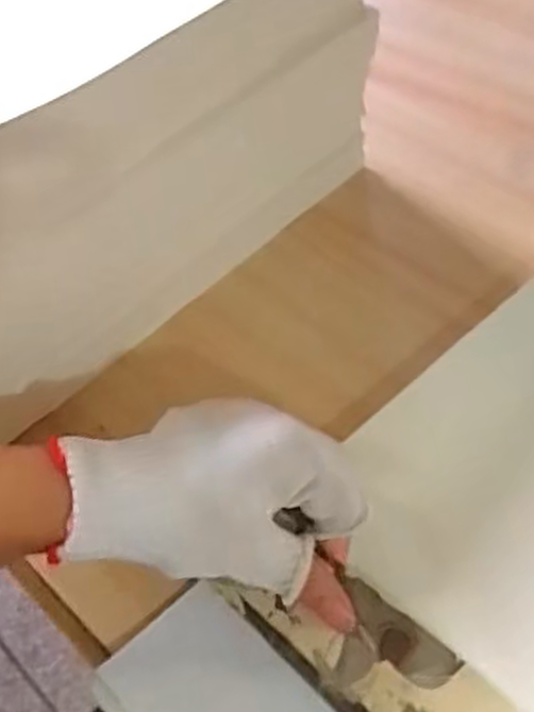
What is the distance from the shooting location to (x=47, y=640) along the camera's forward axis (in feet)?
4.13

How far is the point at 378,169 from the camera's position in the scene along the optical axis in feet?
2.09

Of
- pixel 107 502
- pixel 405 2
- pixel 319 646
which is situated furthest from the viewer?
pixel 405 2

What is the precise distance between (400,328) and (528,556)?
0.545 feet

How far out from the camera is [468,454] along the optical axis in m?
0.45

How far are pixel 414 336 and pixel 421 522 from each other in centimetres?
13.9

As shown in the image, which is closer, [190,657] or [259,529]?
[259,529]

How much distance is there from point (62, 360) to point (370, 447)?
0.571 ft

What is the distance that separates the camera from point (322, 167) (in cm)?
59.7

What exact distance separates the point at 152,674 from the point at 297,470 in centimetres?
11.6

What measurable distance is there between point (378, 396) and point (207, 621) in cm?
16.0

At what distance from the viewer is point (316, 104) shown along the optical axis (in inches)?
21.72

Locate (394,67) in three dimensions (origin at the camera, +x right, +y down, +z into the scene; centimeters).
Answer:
(11.3, -25.8, 73.4)

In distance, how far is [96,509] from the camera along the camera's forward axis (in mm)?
335

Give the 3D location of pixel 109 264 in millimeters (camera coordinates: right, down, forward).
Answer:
(-87, -52, 462)

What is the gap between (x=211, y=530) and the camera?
0.35 meters

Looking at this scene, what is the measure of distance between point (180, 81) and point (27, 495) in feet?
0.73

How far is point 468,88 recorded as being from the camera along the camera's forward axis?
72.4cm

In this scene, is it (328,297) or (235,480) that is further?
(328,297)

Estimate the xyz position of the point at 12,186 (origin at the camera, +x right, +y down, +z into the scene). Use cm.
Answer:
(-11.2, -7.5, 36.7)

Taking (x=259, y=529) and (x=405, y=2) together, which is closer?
(x=259, y=529)

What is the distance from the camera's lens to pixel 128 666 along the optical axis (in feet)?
1.28

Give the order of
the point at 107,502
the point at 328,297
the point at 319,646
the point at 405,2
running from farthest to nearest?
the point at 405,2 > the point at 328,297 > the point at 319,646 > the point at 107,502
